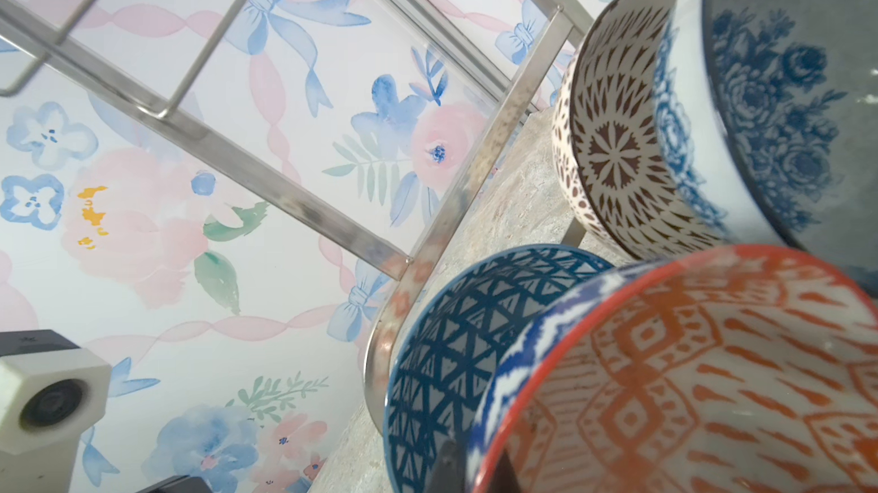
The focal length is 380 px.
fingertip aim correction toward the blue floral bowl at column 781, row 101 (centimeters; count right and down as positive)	[11.9, -6.9]
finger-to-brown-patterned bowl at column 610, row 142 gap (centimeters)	16.0
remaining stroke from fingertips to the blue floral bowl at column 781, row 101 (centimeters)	9.7
